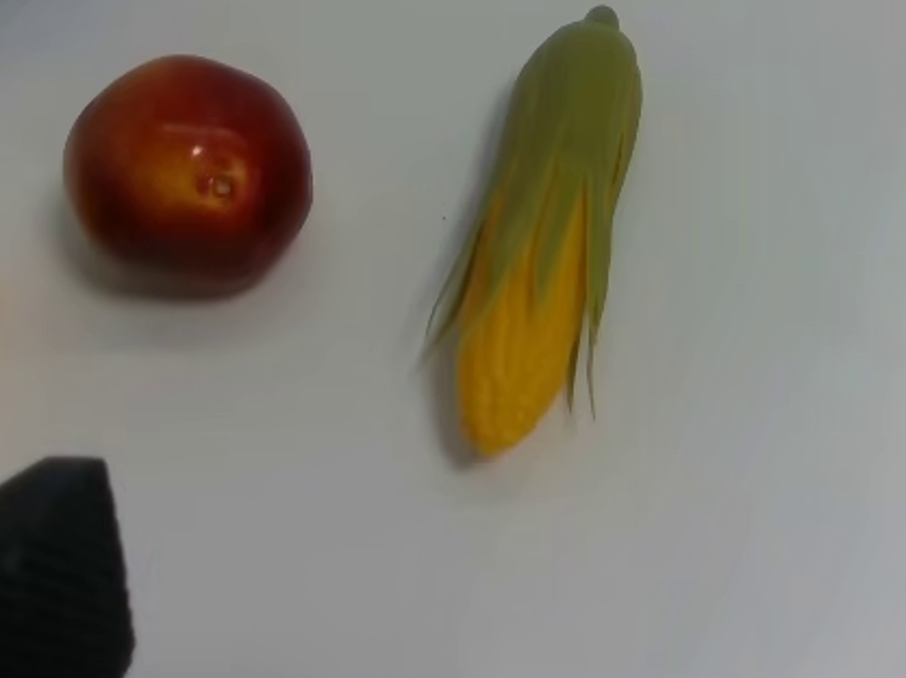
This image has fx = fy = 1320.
gripper aperture needed for the corn, in millimeters? 49 millimeters
From the camera, how far is the apple, in millimeters? 417 millimeters
How far from the camera would you say the corn is, in millimeters? 442 millimeters
